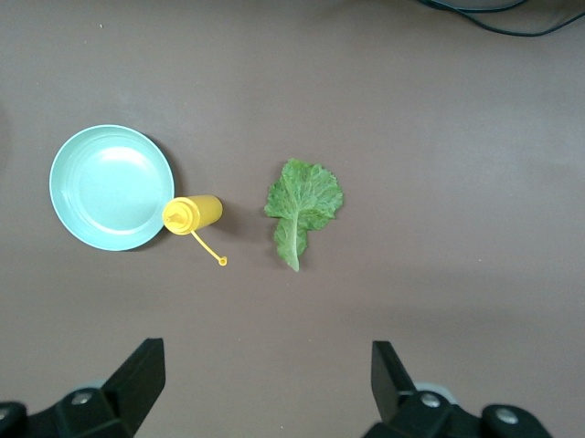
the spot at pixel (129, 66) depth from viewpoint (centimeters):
55.7
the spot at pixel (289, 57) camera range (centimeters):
55.2
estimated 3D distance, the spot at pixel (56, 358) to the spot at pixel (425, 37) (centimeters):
81.7
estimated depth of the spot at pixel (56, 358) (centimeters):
61.3
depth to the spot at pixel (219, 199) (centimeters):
57.8
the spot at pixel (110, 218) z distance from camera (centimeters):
57.6
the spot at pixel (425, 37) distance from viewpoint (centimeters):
54.5
